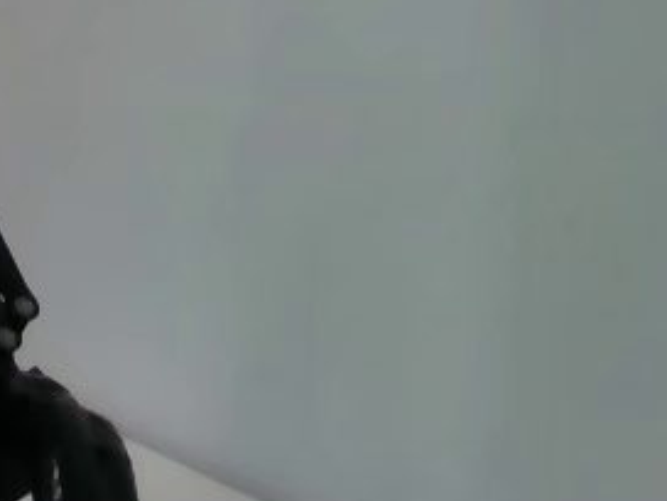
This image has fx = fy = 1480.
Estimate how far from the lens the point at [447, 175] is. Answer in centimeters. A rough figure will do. Roughly 54 cm from the viewpoint.
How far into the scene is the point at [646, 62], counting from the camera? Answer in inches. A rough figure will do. The depth is 18 in.
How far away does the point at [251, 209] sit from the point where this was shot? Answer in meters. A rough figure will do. The point at [251, 209] sits about 0.63 m away.
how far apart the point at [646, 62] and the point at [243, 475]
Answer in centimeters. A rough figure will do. Around 31 cm, point to point.
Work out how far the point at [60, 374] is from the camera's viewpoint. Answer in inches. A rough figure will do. It's about 31 in away.
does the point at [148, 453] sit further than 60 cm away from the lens yep
